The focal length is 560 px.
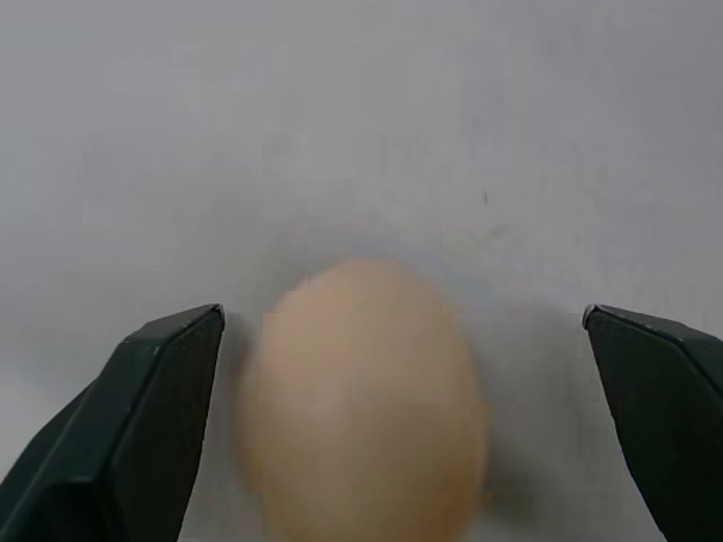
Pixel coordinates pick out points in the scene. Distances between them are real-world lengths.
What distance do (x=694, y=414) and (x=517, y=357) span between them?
3.8 cm

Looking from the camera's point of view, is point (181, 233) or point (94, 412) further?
point (181, 233)

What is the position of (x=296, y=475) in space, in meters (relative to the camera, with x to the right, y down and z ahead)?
(-0.009, 0.029, 0.076)

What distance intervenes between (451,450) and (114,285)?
0.232ft

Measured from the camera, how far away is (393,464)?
7.6 cm

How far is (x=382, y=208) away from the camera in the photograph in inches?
4.66

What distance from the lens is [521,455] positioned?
0.313 ft

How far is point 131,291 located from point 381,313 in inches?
2.05

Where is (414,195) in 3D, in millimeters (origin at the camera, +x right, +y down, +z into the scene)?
(11, -16, 120)

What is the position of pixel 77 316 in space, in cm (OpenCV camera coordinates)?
(-5.4, 0.9, 10.3)

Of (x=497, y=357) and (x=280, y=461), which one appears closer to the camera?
(x=280, y=461)

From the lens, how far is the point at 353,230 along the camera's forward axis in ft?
0.381

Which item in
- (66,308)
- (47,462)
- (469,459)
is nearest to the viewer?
(47,462)

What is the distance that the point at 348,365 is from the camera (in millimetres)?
80

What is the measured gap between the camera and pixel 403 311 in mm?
88

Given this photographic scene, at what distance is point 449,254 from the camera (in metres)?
0.115

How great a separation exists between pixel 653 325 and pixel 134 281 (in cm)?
9.2

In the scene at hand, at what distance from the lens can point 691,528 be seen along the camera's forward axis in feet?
0.228

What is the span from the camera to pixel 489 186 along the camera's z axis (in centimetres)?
12.2

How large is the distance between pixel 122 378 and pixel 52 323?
0.045 meters

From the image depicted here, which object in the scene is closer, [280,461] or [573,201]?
[280,461]

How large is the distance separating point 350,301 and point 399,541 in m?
0.035

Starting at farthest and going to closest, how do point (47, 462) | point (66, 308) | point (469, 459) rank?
point (66, 308)
point (469, 459)
point (47, 462)
